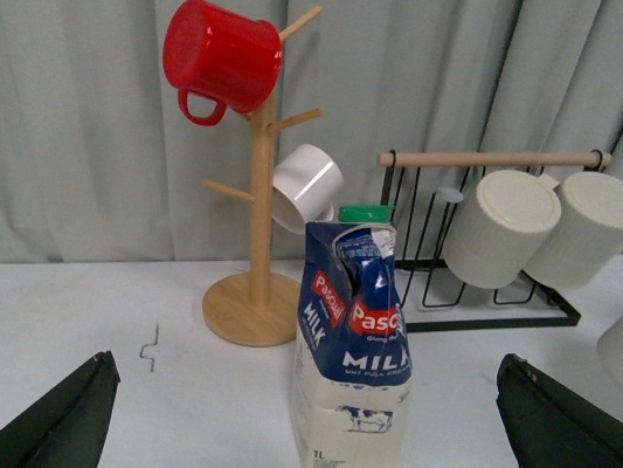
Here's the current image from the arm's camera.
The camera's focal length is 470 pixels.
Horizontal and vertical move so the jaws point at the milk seen at x=351, y=357? [inches] No need to be exact.
right by 2 / down by 5
